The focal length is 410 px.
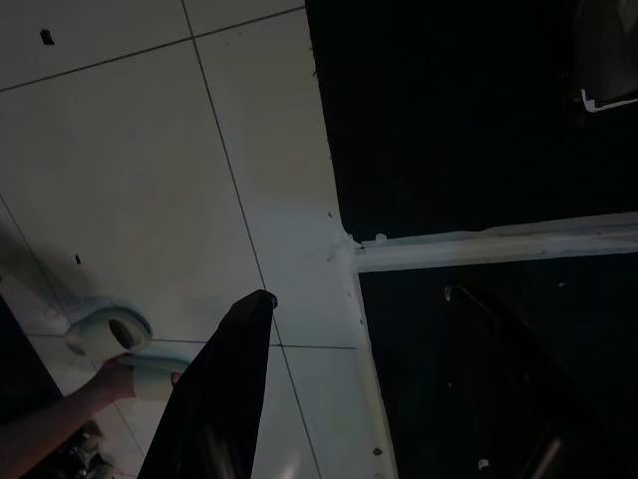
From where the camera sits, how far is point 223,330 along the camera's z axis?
0.09 m

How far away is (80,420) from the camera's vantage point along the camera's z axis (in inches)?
42.82

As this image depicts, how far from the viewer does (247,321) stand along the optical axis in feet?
0.29

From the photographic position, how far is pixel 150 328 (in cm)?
104.5

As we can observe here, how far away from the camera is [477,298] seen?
0.09 metres

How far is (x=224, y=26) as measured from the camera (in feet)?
2.25

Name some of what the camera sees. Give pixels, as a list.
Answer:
- pale roll (111, 330)
